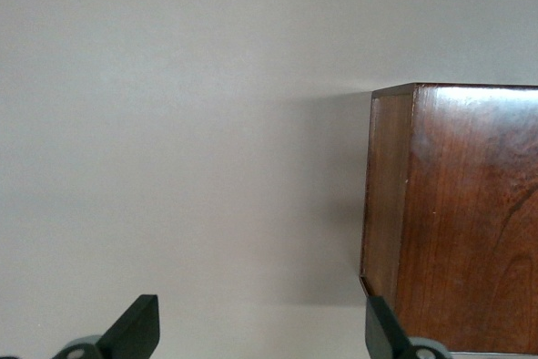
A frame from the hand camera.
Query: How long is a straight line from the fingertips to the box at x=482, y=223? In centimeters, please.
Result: approx 36.3 centimeters
